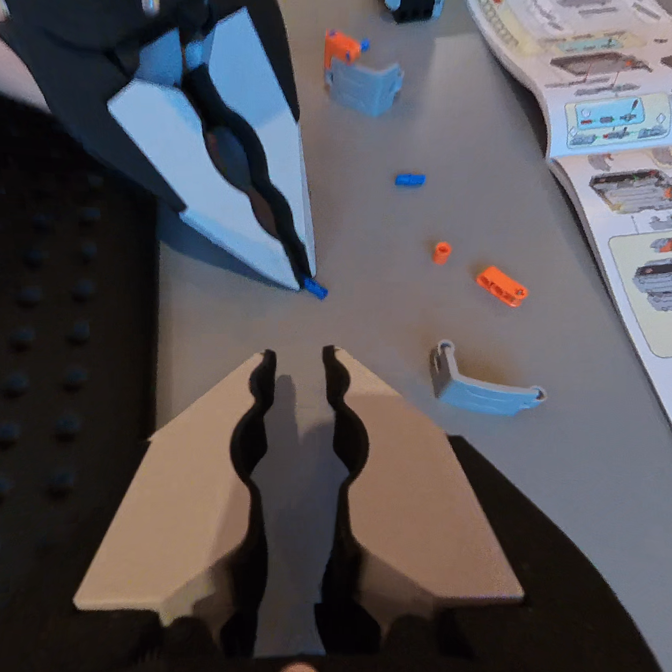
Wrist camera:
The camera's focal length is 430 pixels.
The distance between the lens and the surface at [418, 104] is 29.0 cm.
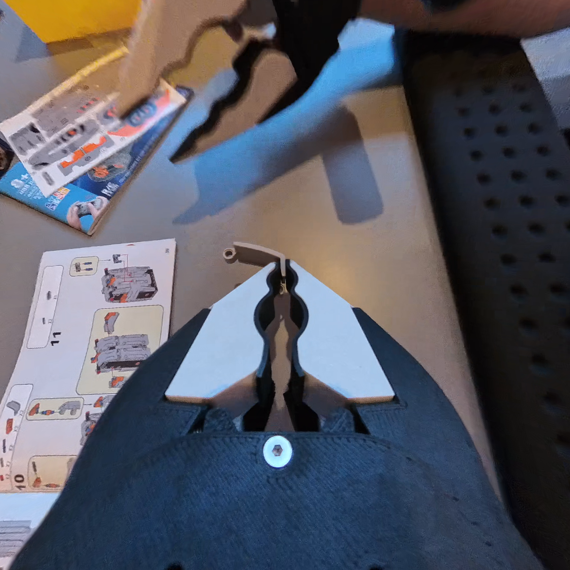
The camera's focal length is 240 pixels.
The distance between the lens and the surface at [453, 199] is 17.9 cm.
